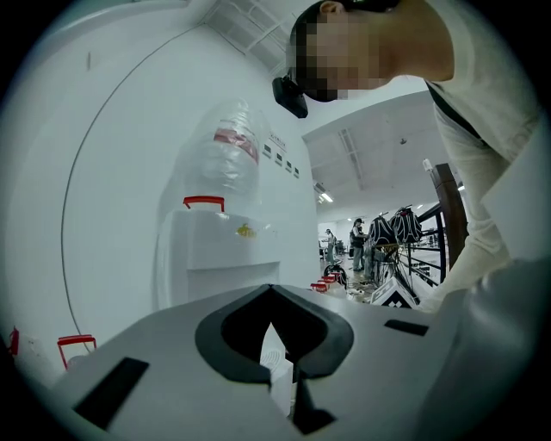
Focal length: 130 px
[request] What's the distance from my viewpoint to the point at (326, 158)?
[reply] 3.90m
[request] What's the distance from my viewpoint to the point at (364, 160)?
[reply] 3.71m
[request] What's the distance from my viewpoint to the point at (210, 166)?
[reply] 0.31m
